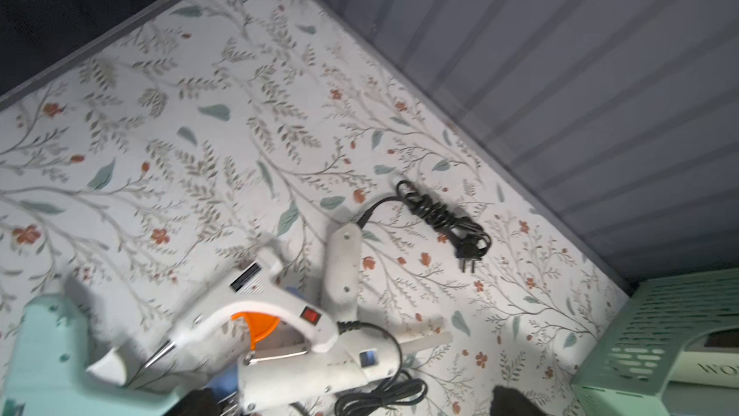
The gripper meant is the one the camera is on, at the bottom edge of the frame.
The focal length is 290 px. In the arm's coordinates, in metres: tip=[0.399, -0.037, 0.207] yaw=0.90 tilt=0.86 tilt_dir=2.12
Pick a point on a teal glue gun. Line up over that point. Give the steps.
Teal glue gun: pixel (58, 402)
Where the gripper would land: (279, 367)
Offset right in the picture ~ -0.144 m
Offset up in the picture ~ -0.017 m
Picture right, in the arm's axes = (cos(yaw), sin(yaw)) = (cos(0.90), sin(0.90)) = (0.622, 0.783)
Picture up, in the arm's axes = (-sin(yaw), cos(yaw)) = (-0.783, 0.622)
Move = offset right * picture right + offset up * picture up = -0.144 * (0.622, 0.783) + (-0.017) * (-0.783, 0.622) = (-0.076, -0.123) m
New position = tip + move = (0.399, -0.037) + (-0.076, -0.123) = (0.323, -0.160) m
Length of the move = sqrt((-0.076)**2 + (-0.123)**2) = 0.145 m
Lined up already (within 0.02 m)? 0.145 >= 0.02, so no
